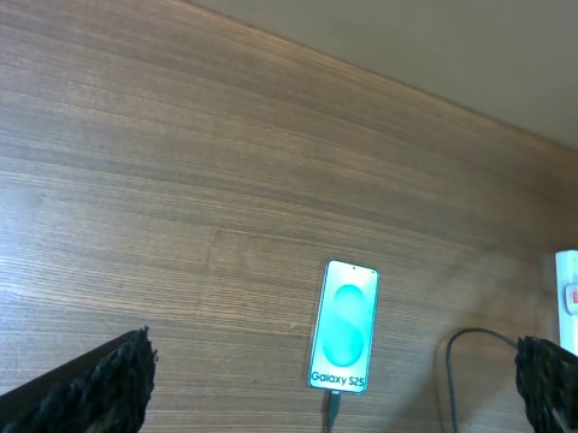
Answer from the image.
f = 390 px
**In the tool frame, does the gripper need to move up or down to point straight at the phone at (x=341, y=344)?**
down

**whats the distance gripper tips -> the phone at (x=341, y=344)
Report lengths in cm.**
37.5

